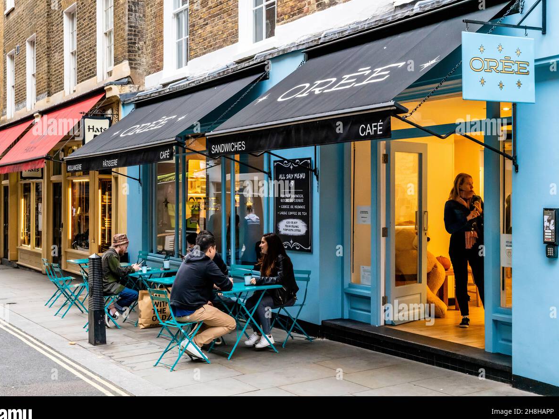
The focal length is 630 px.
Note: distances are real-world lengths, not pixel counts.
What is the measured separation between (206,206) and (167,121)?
69.1 inches

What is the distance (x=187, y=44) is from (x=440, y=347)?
7838mm

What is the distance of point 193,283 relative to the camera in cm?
723

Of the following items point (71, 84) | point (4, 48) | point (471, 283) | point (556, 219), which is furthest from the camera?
point (4, 48)

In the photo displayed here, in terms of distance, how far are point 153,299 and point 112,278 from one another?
2.25m

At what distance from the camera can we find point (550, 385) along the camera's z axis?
571cm

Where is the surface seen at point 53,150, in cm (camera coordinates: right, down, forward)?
(-622, -163, 1725)

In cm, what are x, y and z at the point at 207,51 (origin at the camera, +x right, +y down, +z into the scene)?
(-129, -282, 1124)

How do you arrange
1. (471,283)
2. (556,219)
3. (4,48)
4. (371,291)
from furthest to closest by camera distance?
(4,48) → (471,283) → (371,291) → (556,219)

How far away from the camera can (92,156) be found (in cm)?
1101

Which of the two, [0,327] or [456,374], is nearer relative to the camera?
[456,374]

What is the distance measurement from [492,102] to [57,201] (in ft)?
47.0

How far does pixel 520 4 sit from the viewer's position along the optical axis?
19.3ft

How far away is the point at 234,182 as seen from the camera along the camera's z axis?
10.4 m

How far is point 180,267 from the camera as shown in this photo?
24.4 feet

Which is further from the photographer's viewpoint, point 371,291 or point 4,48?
point 4,48

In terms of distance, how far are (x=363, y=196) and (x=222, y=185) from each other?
2.89 metres

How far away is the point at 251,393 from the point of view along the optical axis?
19.9ft

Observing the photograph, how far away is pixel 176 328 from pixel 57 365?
2.01 meters

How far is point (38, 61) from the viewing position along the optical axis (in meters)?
18.7

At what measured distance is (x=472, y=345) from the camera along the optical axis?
710 centimetres

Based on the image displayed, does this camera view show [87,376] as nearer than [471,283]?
Yes

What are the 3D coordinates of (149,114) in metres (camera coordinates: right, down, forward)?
(-2.46, -1.81, 11.92)
